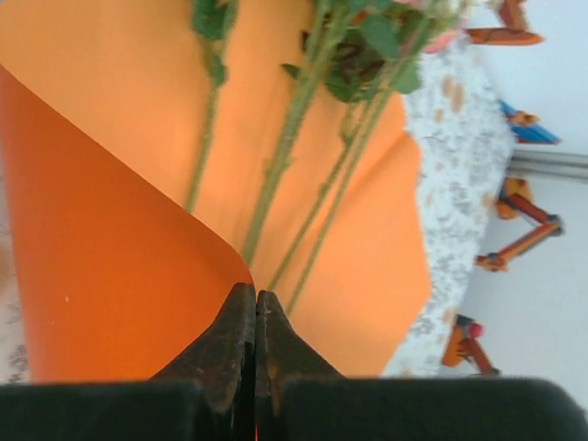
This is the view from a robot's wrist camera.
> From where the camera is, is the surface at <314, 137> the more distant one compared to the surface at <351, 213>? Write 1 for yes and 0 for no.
0
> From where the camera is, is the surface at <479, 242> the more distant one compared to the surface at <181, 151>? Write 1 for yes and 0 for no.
1
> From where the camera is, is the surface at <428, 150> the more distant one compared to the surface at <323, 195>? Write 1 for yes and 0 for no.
1
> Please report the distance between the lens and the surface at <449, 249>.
75.6 cm
